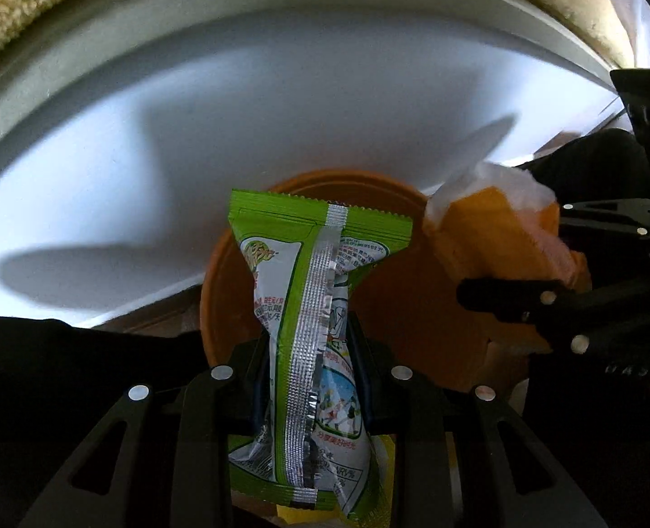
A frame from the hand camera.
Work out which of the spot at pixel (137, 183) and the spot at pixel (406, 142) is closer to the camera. the spot at pixel (137, 183)
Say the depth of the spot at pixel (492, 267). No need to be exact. 4 inches
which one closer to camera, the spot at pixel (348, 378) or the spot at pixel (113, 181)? the spot at pixel (348, 378)
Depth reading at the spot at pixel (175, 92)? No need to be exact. 3 inches
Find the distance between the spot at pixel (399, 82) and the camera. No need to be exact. 6 inches
